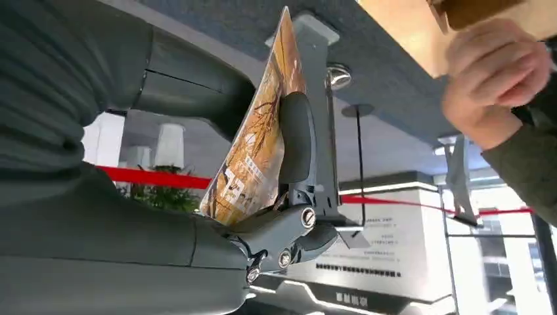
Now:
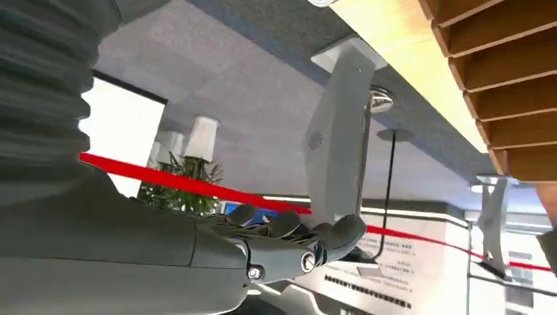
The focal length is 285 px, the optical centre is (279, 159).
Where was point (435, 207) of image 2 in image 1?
[406, 177]
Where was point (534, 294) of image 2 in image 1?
[505, 241]
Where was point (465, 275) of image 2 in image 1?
[443, 235]
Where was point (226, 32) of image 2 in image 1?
[177, 27]
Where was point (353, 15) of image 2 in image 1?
out of view
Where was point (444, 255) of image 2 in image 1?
[422, 221]
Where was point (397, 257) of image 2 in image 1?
[380, 232]
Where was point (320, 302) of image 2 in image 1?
[315, 291]
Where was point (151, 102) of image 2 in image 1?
[111, 116]
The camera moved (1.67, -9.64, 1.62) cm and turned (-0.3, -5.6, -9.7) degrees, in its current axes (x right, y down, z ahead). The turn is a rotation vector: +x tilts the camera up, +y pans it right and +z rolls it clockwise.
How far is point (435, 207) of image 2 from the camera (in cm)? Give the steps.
Match in image 1: (406, 177)
Lens distortion: small
Corrected for the turn = (406, 177) rotated by (0.3, 5.6, 9.7) degrees = (436, 201)
Disparity in y = 201 - 207 = -6 px, too small to triangulate
Estimated depth ~ 474.8 cm
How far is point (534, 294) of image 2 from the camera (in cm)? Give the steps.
Match in image 1: (505, 241)
Lens distortion: small
Corrected for the turn = (505, 241) rotated by (0.3, 5.6, 9.7) degrees = (535, 289)
Disparity in y = 289 - 294 = -5 px, too small to triangulate
Estimated depth ~ 422.3 cm
